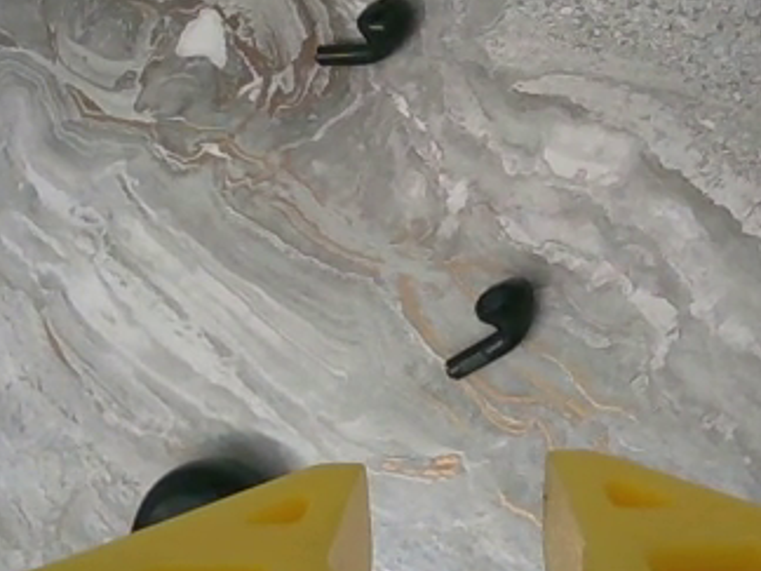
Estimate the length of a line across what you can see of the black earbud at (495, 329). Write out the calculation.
True size ≈ 2.9 cm
Edges: (473, 373), (523, 277)
Size in the image = √((523 − 473)² + (373 − 277)²) = 108 px
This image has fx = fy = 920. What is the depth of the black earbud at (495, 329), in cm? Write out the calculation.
Depth = focal length × true size / size in the image = 920 × 2.9 / 108 = 24.7 cm
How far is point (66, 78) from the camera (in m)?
0.319
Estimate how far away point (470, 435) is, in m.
0.236
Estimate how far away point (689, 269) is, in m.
0.220
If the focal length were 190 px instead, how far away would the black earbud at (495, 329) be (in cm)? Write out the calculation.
Depth = focal length × true size / size in the image = 190 × 2.9 / 108 = 5.1 cm
